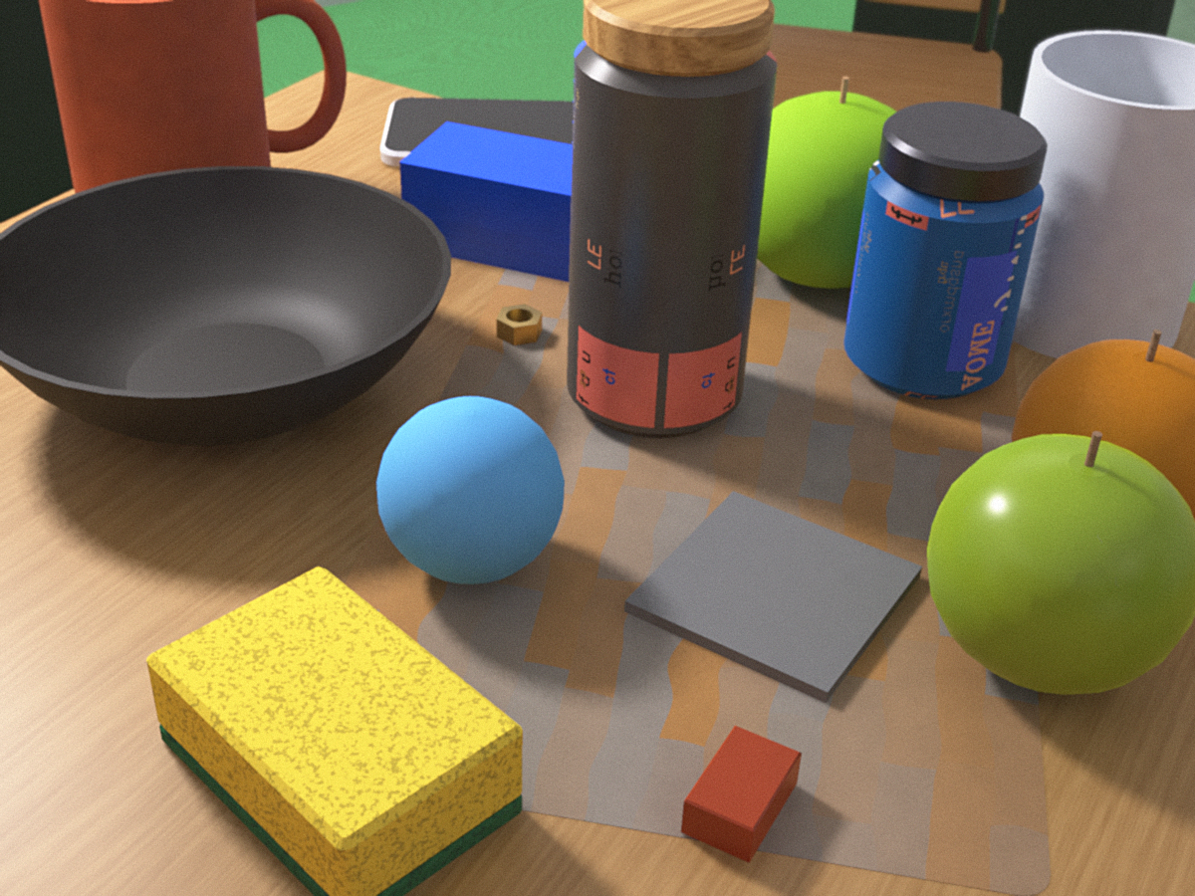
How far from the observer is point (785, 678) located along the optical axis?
1.409 feet

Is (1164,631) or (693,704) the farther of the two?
(693,704)

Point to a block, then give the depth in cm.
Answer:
(741, 793), 38.0 cm

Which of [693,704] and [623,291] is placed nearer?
[693,704]

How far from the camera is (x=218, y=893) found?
1.200 ft

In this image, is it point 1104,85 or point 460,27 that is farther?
point 460,27

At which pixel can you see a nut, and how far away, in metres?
(519,325), 0.574 metres

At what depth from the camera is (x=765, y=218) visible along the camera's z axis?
1.931 ft

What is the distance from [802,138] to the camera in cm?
57.8

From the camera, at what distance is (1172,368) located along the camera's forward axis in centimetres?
45.8

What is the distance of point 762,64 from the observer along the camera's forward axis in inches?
18.35

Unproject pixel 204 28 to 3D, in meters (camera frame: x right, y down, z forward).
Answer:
(-0.155, -0.166, 0.591)

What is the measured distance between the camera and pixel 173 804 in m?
0.388

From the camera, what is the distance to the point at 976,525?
40.6 centimetres

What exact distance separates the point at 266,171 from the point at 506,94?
8.793ft

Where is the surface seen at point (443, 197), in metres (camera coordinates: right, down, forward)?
(-0.064, -0.104, 0.620)

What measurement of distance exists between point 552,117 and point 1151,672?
0.419 metres

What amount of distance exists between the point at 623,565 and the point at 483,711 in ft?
0.354

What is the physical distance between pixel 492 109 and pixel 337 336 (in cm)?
22.1
